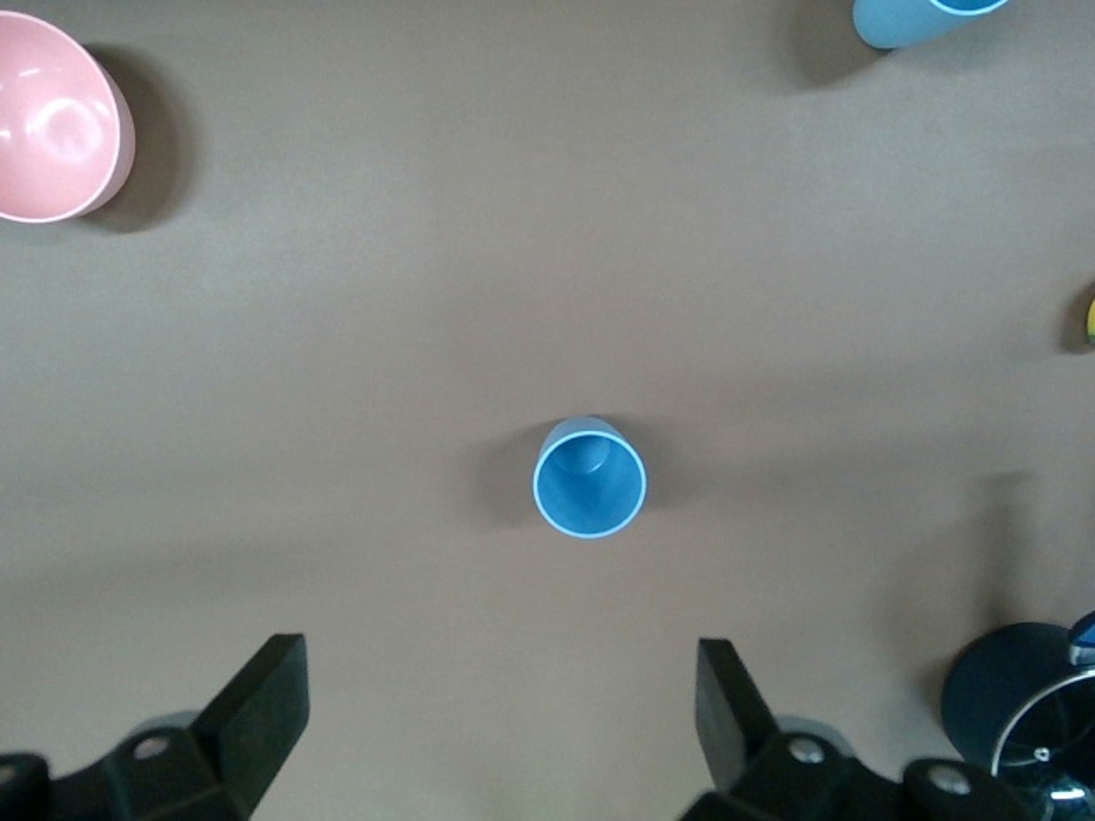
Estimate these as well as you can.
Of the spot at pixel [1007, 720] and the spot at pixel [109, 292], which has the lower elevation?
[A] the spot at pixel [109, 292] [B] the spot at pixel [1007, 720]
A
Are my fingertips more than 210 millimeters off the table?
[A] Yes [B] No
A
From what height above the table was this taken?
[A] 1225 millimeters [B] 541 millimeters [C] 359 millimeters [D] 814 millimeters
B
